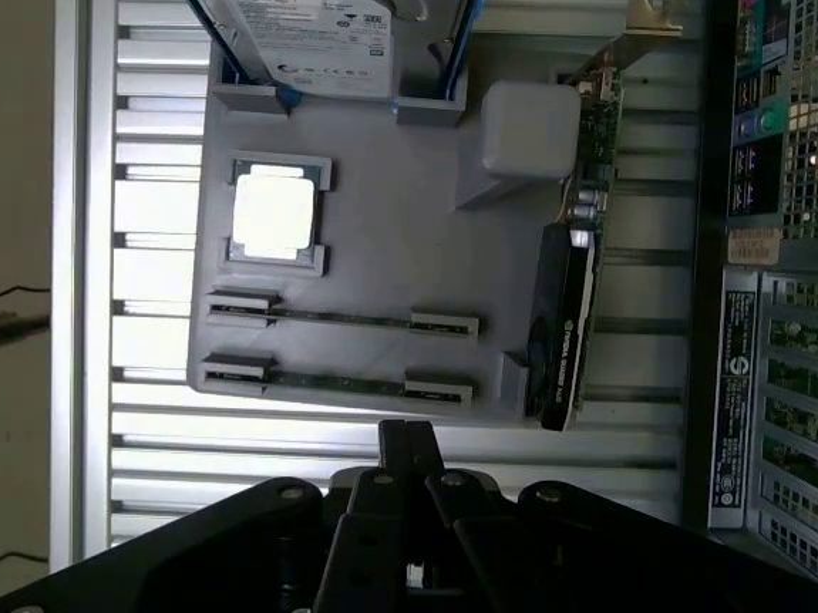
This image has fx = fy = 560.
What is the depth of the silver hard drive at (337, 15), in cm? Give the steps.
Physical size: about 10.1 cm
Opposite edges: (203, 11), (470, 19)
Size in pixels = sqrt((470 - 203)^2 + (19 - 11)^2) = 267 px
Depth = focal length * physical size / size in pixels = 560 * 10.1 / 267 = 21.2 cm
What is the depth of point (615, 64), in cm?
22.5
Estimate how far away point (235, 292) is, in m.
0.314
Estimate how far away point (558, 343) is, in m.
0.240
